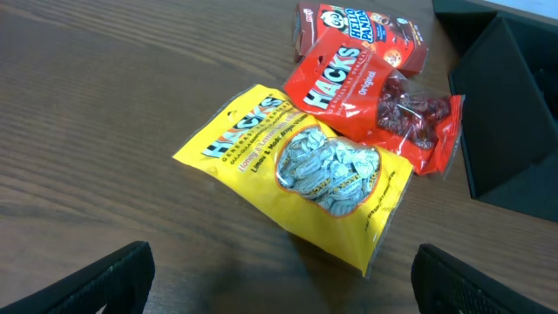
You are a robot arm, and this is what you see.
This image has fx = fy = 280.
**Quick one: lateral offset from the jaws to the yellow bag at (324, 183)? Roughly is fine.**
Right 1 inch.

**What forward advance puts the fingertips level with the yellow bag? Roughly is fine.**
~4 inches.

